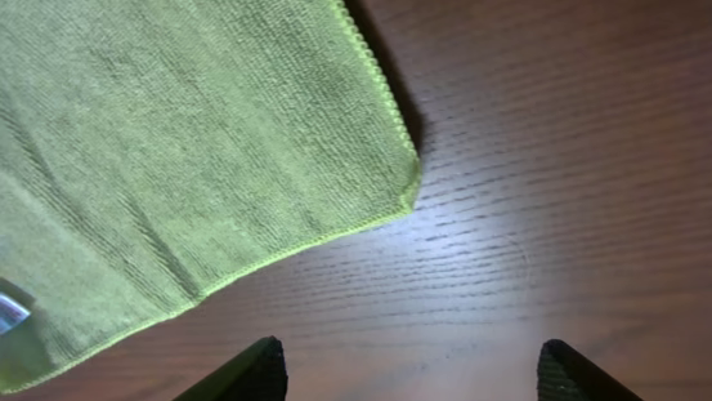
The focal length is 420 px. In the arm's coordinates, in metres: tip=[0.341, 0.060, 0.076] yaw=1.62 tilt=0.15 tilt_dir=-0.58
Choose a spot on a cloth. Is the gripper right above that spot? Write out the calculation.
Cloth: pixel (207, 150)
Going straight down, the gripper lands at: (428, 188)
Error right in the image ≈ -0.092 m
Error up in the image ≈ 0.014 m
Image right, in the arm's axes = (cos(yaw), sin(yaw)) = (cos(1.62), sin(1.62)) = (-0.049, 0.999)
Image up, in the arm's axes = (-sin(yaw), cos(yaw)) = (-0.999, -0.049)
Move = error right × image right + error up × image up = -0.092 × (-0.049, 0.999) + 0.014 × (-0.999, -0.049) = (-0.009, -0.093) m
New position = tip + move = (0.341, 0.060) + (-0.009, -0.093) = (0.332, -0.033) m
Distance to move = √((-0.009)² + (-0.093)²) = 0.093 m
Lined up (within 0.02 m)? 0.093 ≥ 0.02, so no
